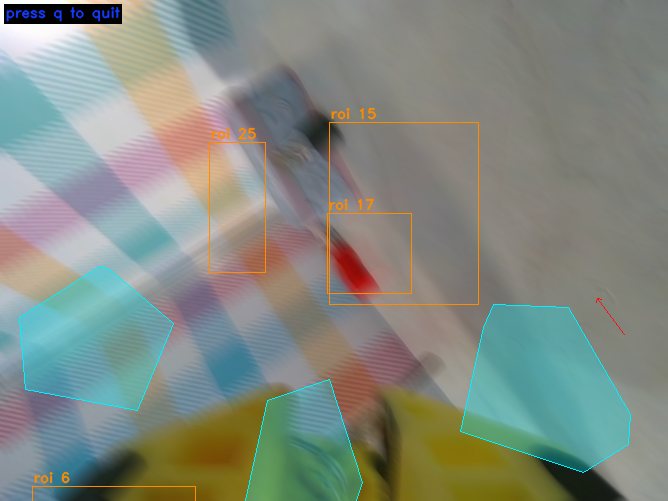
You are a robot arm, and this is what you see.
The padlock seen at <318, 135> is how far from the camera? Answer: 43.0 cm or so.
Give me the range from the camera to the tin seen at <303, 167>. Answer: Maybe 45.9 cm.
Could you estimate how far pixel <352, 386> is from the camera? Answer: 77.8 cm or so.
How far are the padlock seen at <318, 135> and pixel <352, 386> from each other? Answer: About 51.7 cm apart.
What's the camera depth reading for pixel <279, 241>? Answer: Looks like 94.9 cm.
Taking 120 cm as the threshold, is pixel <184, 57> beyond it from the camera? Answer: No
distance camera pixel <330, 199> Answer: Roughly 47.5 cm.
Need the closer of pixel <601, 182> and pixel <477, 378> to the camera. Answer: It looks like pixel <601, 182> is nearer.
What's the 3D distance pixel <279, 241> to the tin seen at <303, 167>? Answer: Roughly 50.3 cm in a straight line.
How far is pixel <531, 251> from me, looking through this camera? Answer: Roughly 26.1 cm.
